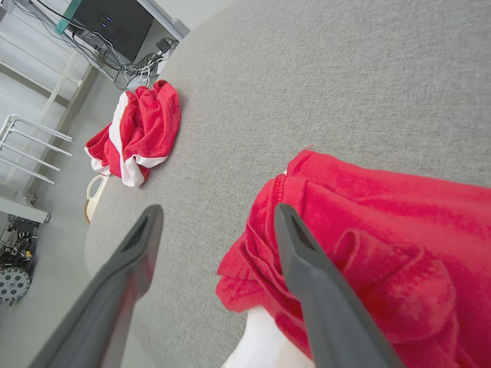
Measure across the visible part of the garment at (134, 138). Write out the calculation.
True span ≈ 15.0 cm
Edge pixels: (109, 174), (172, 86)
Span in pixels = √((172 − 109)² + (174 − 86)²) = 108 px
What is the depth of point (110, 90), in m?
2.313
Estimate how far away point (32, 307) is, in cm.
162.6
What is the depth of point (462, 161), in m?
0.134
